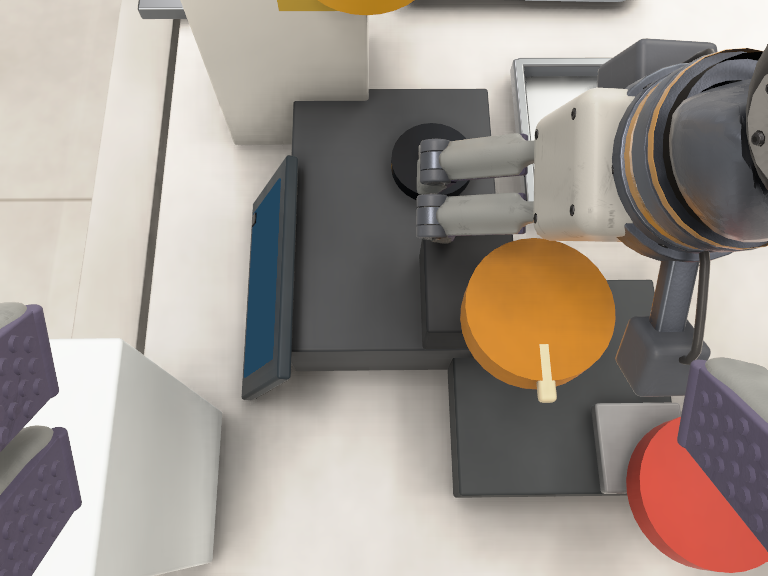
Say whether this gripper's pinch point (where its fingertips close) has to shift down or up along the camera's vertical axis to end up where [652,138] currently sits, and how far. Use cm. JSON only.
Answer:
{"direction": "up", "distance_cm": 6.8}

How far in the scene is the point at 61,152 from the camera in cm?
142.7

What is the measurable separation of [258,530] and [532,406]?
0.181 metres

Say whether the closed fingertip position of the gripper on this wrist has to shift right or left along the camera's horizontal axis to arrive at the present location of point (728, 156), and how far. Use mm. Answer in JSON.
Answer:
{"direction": "right", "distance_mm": 87}

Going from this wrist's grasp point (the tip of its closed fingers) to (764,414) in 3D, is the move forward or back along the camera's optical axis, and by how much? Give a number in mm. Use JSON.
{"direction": "back", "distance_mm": 22}

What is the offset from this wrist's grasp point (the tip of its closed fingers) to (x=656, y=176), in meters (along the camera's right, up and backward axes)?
(0.085, 0.057, -0.074)

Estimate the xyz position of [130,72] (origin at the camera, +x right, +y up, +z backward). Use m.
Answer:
(-0.220, 0.187, -0.579)

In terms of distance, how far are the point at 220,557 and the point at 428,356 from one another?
17.3 cm

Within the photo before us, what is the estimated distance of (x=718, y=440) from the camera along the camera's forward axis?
0.117m

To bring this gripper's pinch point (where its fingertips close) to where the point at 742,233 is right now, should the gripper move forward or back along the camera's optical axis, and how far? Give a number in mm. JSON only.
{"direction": "forward", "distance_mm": 59}

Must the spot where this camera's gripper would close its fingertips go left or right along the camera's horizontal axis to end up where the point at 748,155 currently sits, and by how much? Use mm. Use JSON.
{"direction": "right", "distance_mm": 96}

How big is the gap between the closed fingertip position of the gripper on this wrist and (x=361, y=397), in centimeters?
30.5

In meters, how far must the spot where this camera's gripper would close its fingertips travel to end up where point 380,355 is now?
0.267

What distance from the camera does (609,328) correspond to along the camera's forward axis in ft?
1.012

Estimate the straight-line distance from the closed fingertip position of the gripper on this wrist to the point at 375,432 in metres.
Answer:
0.302

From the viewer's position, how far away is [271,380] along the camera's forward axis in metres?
0.374

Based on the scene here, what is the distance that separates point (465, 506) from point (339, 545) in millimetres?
80

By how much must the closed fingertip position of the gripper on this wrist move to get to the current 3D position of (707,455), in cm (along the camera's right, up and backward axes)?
(6.1, -0.8, 0.9)

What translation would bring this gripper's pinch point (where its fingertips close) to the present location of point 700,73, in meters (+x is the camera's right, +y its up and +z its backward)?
(0.098, 0.088, -0.073)

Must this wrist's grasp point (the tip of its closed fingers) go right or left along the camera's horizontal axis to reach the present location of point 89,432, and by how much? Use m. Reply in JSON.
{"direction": "left", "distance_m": 0.107}
